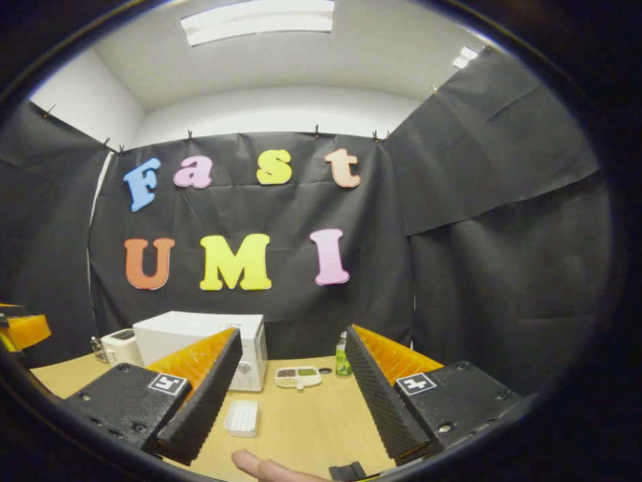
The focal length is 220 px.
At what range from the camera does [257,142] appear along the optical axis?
1.087 metres

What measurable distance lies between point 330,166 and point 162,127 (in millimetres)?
1699

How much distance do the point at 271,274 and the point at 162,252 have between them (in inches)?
22.26

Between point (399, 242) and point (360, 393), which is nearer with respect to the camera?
point (360, 393)

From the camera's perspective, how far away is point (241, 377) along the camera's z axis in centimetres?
47.8

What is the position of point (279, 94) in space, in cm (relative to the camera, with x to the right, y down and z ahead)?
(-32.3, -164.5, 160.7)

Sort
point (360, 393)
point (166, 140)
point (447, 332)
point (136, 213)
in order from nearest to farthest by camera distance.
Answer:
point (360, 393) → point (447, 332) → point (136, 213) → point (166, 140)

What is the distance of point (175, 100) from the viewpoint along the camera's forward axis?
1.390 metres

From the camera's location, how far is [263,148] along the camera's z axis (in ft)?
3.570

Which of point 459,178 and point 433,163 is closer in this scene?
point 459,178

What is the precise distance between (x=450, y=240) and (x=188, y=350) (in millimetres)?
923

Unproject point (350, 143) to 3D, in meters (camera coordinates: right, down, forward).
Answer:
(0.200, -0.671, 1.180)

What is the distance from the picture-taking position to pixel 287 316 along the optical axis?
2.981 feet

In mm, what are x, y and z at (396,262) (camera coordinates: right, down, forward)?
(377, 119, 1011)

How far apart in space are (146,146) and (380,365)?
1563mm

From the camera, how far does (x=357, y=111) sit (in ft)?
5.472

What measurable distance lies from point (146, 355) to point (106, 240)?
75.2 cm

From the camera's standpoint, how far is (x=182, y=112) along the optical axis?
1.386 m

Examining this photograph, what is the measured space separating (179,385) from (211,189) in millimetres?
1133

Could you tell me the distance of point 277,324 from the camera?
0.891 metres

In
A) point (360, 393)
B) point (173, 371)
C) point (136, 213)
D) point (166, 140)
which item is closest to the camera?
point (173, 371)

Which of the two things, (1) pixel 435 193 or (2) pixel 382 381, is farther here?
(1) pixel 435 193

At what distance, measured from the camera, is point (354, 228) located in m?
1.039
